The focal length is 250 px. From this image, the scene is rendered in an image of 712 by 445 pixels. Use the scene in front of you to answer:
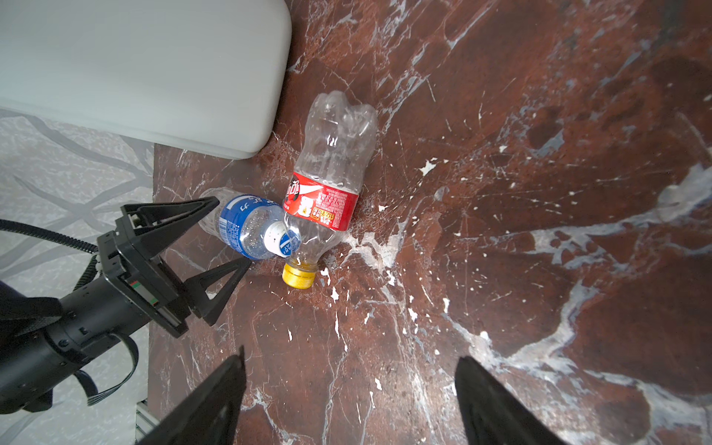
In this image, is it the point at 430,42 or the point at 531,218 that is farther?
the point at 430,42

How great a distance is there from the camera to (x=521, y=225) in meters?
0.161

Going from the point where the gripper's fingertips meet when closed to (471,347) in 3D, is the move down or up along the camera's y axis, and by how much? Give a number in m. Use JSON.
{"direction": "down", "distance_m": 0.029}

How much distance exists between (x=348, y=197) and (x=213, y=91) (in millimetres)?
181

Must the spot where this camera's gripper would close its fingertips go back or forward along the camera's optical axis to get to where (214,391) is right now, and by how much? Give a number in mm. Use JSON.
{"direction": "back", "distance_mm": 20}

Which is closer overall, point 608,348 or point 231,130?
point 608,348

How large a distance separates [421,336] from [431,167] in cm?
12.5

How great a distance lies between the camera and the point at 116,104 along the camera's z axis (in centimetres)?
20.9

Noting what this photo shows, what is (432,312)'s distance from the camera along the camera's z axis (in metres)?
0.192

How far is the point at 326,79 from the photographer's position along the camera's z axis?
11.04 inches

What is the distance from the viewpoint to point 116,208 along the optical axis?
645 millimetres

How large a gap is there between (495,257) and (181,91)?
0.299 m

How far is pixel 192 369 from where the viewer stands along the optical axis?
437 mm

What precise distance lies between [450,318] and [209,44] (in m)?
0.314

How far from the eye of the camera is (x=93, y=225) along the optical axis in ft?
1.989

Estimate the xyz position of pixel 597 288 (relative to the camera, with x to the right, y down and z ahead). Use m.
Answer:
(0.138, 0.033, 0.138)

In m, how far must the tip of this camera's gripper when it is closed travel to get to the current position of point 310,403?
0.211

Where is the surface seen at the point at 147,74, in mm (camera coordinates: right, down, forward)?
(-170, -121, 214)

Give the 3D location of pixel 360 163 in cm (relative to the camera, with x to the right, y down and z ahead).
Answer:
(1.1, -4.8, 21.0)

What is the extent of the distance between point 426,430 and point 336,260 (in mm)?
147

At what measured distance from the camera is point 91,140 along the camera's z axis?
630mm

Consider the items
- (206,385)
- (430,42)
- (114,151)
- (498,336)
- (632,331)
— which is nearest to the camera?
(206,385)

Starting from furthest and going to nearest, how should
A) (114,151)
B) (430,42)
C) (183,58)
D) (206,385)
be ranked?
(114,151) → (183,58) → (430,42) → (206,385)

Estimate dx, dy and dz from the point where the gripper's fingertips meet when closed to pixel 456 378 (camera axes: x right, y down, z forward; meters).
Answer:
(0.043, 0.004, 0.001)

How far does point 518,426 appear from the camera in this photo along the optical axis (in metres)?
0.061

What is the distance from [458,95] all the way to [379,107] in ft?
0.232
